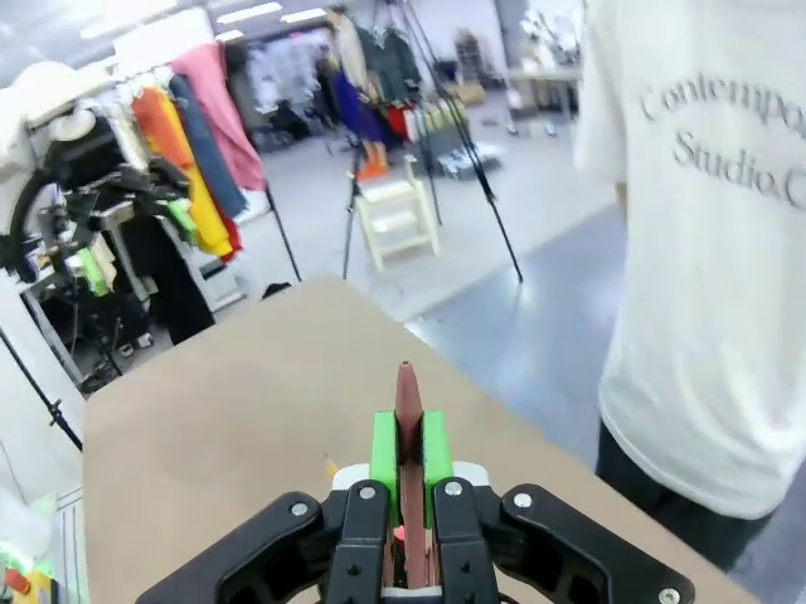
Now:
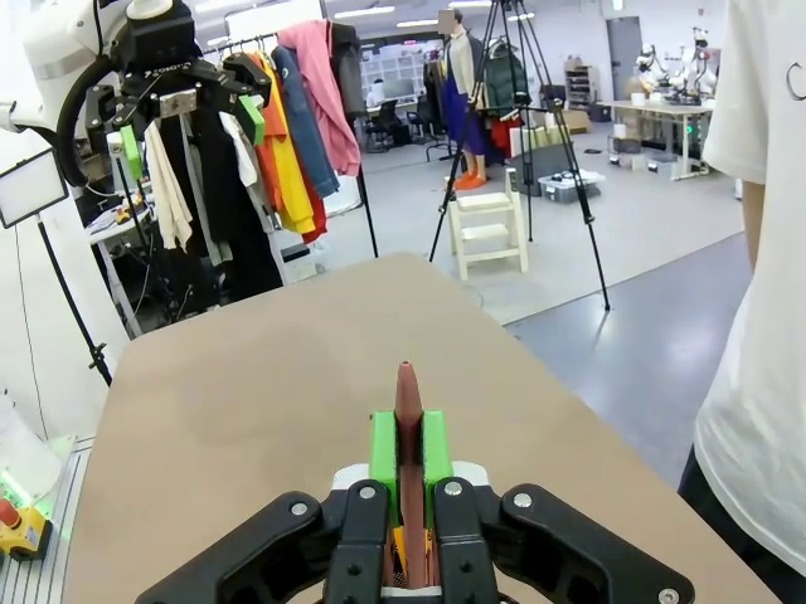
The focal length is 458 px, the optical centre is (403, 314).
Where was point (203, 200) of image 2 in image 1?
[122, 239]
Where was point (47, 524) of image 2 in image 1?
[52, 582]
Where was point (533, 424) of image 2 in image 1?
[455, 420]
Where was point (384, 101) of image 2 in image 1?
[280, 100]
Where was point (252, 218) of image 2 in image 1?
[169, 247]
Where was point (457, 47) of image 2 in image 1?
[345, 39]
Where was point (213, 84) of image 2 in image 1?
[144, 193]
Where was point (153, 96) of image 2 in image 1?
[96, 213]
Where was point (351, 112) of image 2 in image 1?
[251, 128]
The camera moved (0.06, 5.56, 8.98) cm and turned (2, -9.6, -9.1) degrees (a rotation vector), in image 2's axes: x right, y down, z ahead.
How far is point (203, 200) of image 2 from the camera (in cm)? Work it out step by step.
Same point in image 1: (122, 239)
Lens distortion: too large to triangulate
Depth by eye ≈ 163.7 cm
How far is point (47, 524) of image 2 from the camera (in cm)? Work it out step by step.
Same point in image 1: (52, 582)
Lens distortion: too large to triangulate
Depth by eye ≈ 53.9 cm
